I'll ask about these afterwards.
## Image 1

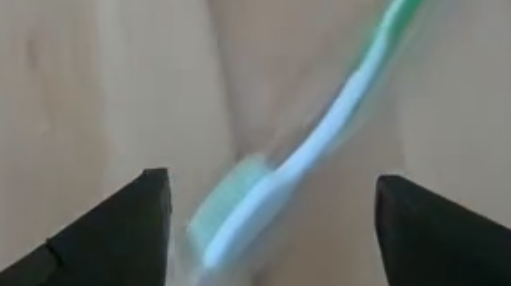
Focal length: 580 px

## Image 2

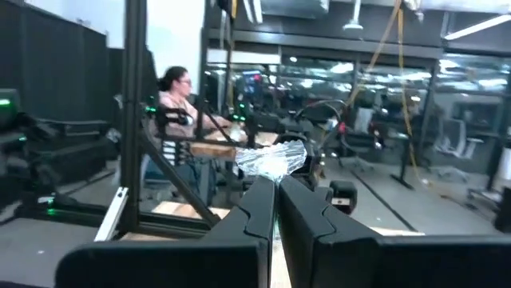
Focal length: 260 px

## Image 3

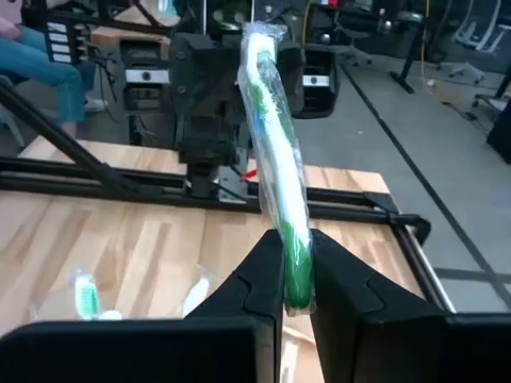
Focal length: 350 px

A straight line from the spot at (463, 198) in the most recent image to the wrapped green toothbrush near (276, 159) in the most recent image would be 265.8 centimetres long.
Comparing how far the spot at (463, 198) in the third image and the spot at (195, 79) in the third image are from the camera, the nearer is the spot at (195, 79) in the third image.
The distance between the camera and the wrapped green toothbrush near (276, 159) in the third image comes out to 11.2 centimetres.
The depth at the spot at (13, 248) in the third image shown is 50.0 centimetres.
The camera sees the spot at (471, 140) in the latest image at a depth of 317.7 centimetres.
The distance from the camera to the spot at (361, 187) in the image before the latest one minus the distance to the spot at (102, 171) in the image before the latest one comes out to 300.7 centimetres.
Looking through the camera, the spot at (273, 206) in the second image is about 7.9 centimetres away.
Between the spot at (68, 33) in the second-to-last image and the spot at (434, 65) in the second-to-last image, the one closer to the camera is the spot at (68, 33) in the second-to-last image.
